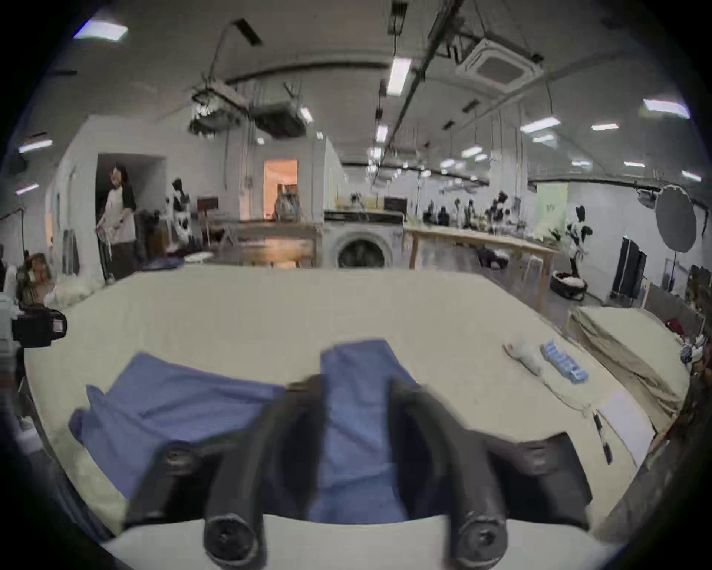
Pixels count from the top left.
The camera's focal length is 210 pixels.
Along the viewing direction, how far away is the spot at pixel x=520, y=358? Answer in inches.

Roughly 14.9 in.

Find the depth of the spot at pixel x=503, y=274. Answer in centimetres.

Around 343.8 cm.

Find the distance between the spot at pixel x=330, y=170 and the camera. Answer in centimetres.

It's 641.2 cm away.

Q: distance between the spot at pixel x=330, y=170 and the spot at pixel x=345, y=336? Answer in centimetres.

Around 717.9 cm.

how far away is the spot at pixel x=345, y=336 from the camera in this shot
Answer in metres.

Somewhere near 0.497 m.

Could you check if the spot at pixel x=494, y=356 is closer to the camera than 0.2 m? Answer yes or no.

No.

